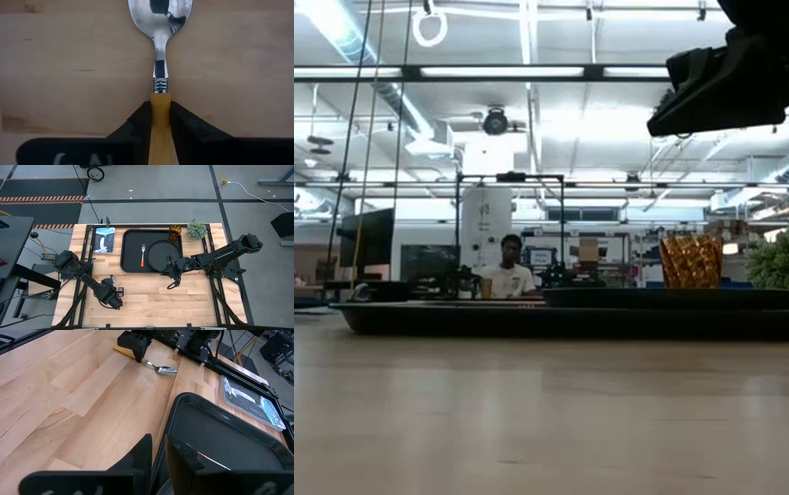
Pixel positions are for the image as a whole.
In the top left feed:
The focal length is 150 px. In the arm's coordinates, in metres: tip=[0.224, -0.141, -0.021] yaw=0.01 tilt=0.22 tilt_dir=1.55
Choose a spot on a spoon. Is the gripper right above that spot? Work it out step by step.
Spoon: pixel (160, 27)
Going straight down, the gripper lands at: (162, 109)
Error right in the image ≈ -0.001 m
Error up in the image ≈ 0.055 m
Image right, in the arm's axes = (cos(yaw), sin(yaw)) = (cos(0.01), sin(0.01)) = (1.000, 0.010)
Image up, in the arm's axes = (-sin(yaw), cos(yaw)) = (-0.010, 1.000)
Move = error right · image right + error up · image up = -0.001 · (1.000, 0.010) + 0.055 · (-0.010, 1.000) = (-0.002, 0.055) m
New position = tip + move = (0.224, -0.141) + (-0.002, 0.055) = (0.222, -0.086) m
Distance to move = √((-0.002)² + 0.055²) = 0.055 m
Lined up (within 0.02 m)? 0.055 ≥ 0.02, so no
